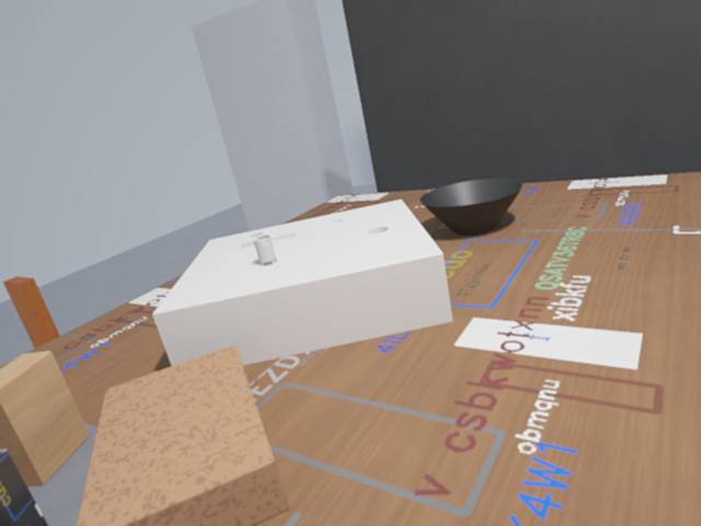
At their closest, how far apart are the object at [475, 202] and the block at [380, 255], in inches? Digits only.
0.9
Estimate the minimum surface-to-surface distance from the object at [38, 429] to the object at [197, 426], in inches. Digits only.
0.7
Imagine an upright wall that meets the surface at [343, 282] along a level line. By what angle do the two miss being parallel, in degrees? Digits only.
0
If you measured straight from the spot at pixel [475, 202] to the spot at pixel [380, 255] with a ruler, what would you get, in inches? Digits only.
9.4
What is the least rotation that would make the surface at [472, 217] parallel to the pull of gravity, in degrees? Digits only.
37
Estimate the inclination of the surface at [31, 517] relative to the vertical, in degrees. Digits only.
0
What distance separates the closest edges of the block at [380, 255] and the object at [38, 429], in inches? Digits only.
2.4
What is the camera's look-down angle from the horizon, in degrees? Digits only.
19
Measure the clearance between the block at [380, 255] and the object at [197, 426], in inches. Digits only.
0.8
